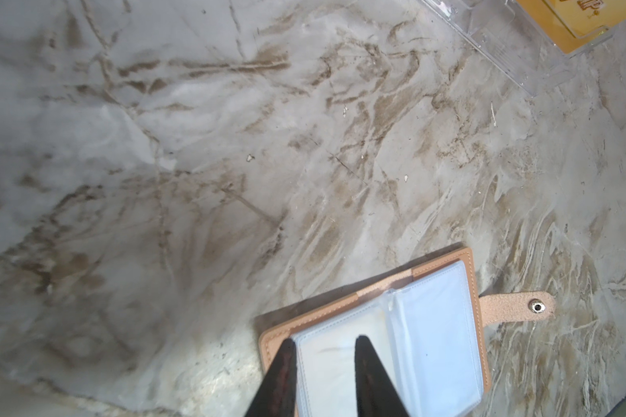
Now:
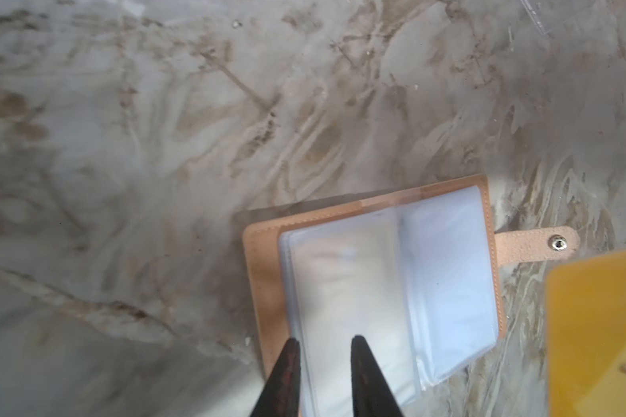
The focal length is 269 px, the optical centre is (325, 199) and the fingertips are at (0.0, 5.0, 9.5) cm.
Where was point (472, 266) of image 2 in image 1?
[458, 333]
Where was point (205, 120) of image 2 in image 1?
[226, 244]
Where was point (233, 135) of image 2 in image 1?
[249, 252]
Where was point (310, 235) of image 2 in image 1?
[314, 333]
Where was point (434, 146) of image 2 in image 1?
[423, 227]
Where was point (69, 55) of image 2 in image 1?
[119, 214]
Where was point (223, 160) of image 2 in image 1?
[241, 275]
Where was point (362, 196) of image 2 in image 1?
[358, 285]
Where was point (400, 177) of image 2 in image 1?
[392, 261]
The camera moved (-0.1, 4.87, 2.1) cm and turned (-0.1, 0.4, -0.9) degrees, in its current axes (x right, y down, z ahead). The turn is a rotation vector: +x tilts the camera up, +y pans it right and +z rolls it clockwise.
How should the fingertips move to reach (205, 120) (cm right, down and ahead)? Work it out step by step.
Match in image 1: (226, 244)
Lens distortion: small
Without the rotation = (226, 244) rotated by (0.1, -0.4, 0.9) degrees = (223, 242)
Shift in y = 242 - 120 = 122 px
Pixels from centre = 242 - 199 = 43 px
Depth = (focal length * move down - pixels from centre * move ahead) / shift = (269 * 4.87 - 43 * 2.1) / 122 = (1310.03 - 90.3) / 122 = 1219.73 / 122 = 10.0 cm
Right of the camera = (x - centre x) * depth / focal length = (205 - 325) * 10.0 / 269 = -4.5 cm
Down from the camera = (y - centre y) * depth / focal length = (120 - 199) * 10.0 / 269 = -2.9 cm
From the fingertips = (right, down, depth) - fingertips = (-4.5, -2.9, 10.0) - (0.0, 5.0, 9.5) = (-4.5, -7.9, 0.5) cm
If I closed now, would that point be between the fingertips? no
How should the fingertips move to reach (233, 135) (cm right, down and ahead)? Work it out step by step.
Match in image 1: (249, 252)
Lens distortion: small
Without the rotation = (249, 252) rotated by (0.1, -0.4, 0.9) degrees = (246, 250)
Shift in y = 250 - 135 = 115 px
Pixels from centre = 250 - 199 = 51 px
Depth = (focal length * move down - pixels from centre * move ahead) / shift = (269 * 4.87 - 51 * 2.1) / 115 = (1310.03 - 107.1) / 115 = 1202.93 / 115 = 10.5 cm
Right of the camera ~ -3.6 cm
Down from the camera ~ -2.3 cm
From the fingertips = (right, down, depth) - fingertips = (-3.6, -2.3, 10.5) - (0.0, 5.0, 9.5) = (-3.6, -7.3, 1.0) cm
If I closed now, would that point be between the fingertips? no
